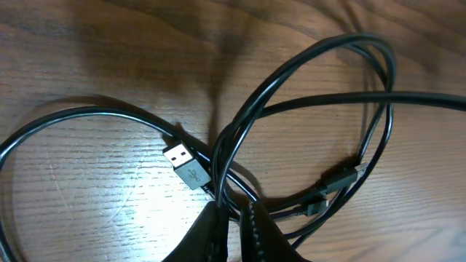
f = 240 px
<question>Set the gripper width for the USB plug at column 188, row 168: how wide is it?</question>
<answer>14 millimeters</answer>
<question>From where this photo was taken, how far away is the USB plug at column 188, row 168?
Options: 195 millimeters | 135 millimeters</question>
<answer>135 millimeters</answer>
